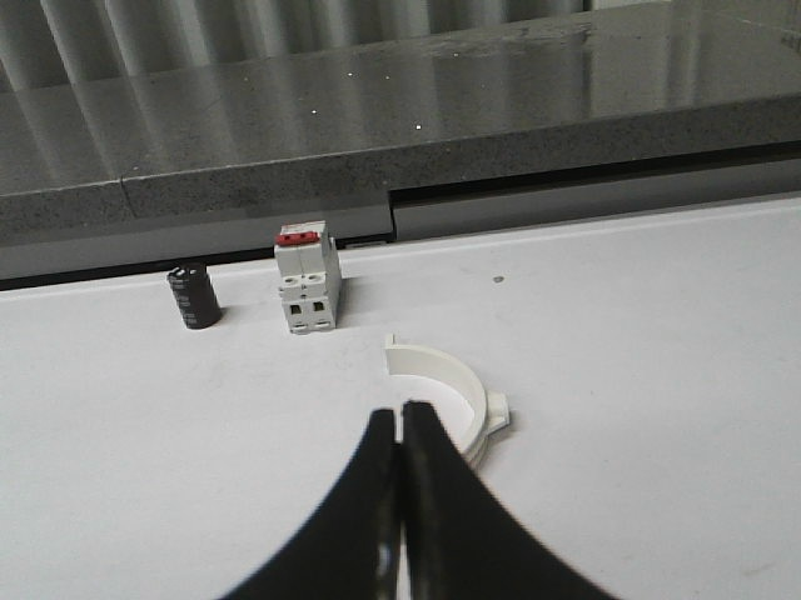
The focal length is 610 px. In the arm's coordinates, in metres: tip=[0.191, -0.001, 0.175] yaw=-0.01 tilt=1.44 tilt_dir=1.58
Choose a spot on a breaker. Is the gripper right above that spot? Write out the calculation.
Breaker: at (307, 256)
Going straight down, the gripper lands: below the picture
Error right in the picture ~ -0.086 m
Error up in the picture ~ 0.324 m
Picture right, in the arm's axes = (cos(yaw), sin(yaw)) = (cos(-0.01), sin(-0.01)) = (1.000, -0.010)
Picture up, in the arm's axes = (-sin(yaw), cos(yaw)) = (0.010, 1.000)
Move = error right * picture right + error up * picture up = -0.086 * (1.000, -0.010) + 0.324 * (0.010, 1.000) = (-0.083, 0.325) m
Target = tip + move = (0.191, -0.001) + (-0.083, 0.325) = (0.108, 0.324) m
Length of the move = sqrt((-0.083)**2 + 0.325**2) = 0.335 m
Lined up (within 0.02 m)? 0.335 >= 0.02, so no
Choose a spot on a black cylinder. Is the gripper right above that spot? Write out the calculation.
Black cylinder: at (190, 281)
Going straight down, the gripper lands: below the picture
Error right in the picture ~ -0.182 m
Error up in the picture ~ 0.335 m
Picture right, in the arm's axes = (cos(yaw), sin(yaw)) = (cos(-0.01), sin(-0.01)) = (1.000, -0.010)
Picture up, in the arm's axes = (-sin(yaw), cos(yaw)) = (0.010, 1.000)
Move = error right * picture right + error up * picture up = -0.182 * (1.000, -0.010) + 0.335 * (0.010, 1.000) = (-0.179, 0.337) m
Target = tip + move = (0.191, -0.001) + (-0.179, 0.337) = (0.012, 0.336) m
Length of the move = sqrt((-0.179)**2 + 0.337**2) = 0.382 m
Lined up (within 0.02 m)? 0.382 >= 0.02, so no
